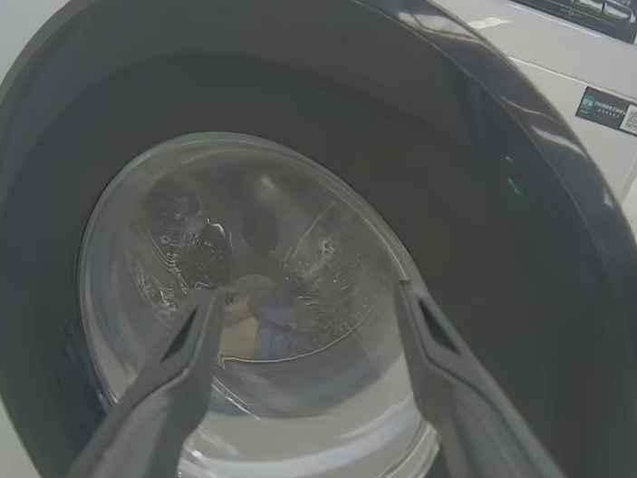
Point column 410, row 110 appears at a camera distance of 204 mm.
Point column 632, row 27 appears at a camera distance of 297 mm.
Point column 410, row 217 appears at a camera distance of 225 mm.
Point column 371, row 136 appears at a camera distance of 219 mm.
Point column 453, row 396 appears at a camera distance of 78 mm.
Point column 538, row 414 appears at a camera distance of 219 mm.
